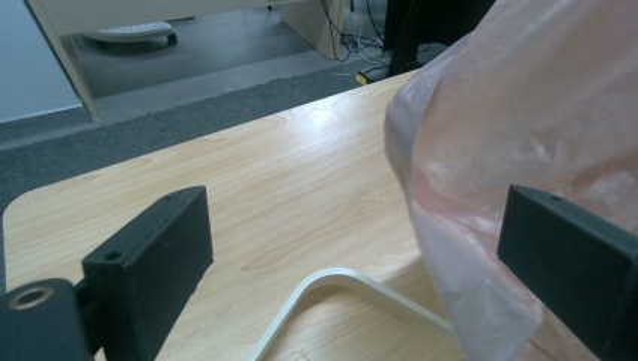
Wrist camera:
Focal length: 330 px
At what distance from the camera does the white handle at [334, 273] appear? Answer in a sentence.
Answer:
The camera sees the white handle at [334, 273] at a depth of 0.249 meters.
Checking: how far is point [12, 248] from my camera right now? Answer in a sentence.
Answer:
Relative to the camera, point [12, 248] sits at a depth of 0.276 meters.
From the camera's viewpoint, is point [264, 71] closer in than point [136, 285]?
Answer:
Nope.
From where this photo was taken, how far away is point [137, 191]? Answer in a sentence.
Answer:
Judging by eye, point [137, 191] is 0.328 meters from the camera.
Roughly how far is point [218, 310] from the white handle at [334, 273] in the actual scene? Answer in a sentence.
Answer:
A straight line from point [218, 310] to the white handle at [334, 273] would be 0.096 meters long.
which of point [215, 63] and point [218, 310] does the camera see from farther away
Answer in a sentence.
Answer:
Given point [215, 63] and point [218, 310], the farther one from the lens is point [215, 63].
